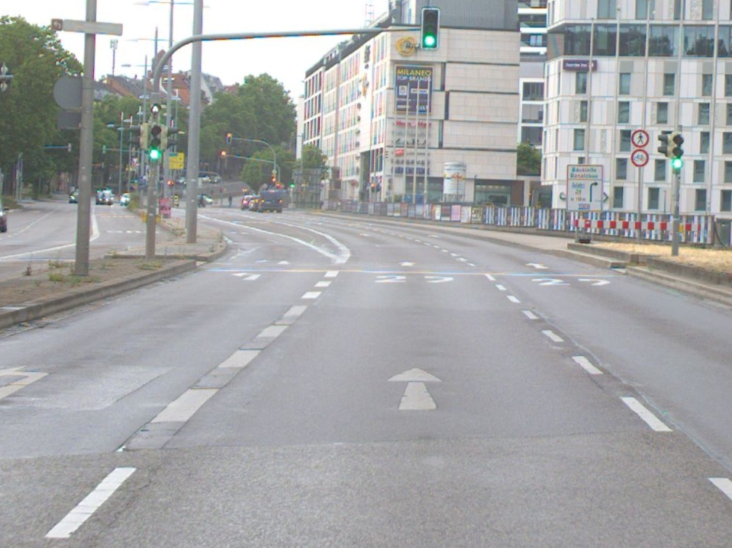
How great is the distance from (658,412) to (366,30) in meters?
42.6

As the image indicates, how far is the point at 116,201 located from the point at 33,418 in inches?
1063

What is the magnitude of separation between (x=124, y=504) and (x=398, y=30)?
48.8 metres

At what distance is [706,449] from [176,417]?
12.7 feet

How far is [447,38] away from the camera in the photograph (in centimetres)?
6129

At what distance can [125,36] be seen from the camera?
44554 mm

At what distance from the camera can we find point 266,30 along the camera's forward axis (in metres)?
61.6

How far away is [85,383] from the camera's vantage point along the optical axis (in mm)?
21428

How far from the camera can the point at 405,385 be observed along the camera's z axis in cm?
2168

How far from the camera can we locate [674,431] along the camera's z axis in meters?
18.2

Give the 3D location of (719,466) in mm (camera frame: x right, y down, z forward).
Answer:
(2116, 1146, 15607)

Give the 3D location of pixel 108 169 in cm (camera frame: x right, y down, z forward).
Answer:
(-439, -177, 4476)

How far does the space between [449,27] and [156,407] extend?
4289cm

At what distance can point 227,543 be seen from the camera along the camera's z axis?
1195 cm

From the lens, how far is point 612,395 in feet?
69.0

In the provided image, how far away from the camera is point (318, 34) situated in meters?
61.6

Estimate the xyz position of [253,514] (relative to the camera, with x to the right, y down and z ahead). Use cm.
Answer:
(-56, 119, 1305)
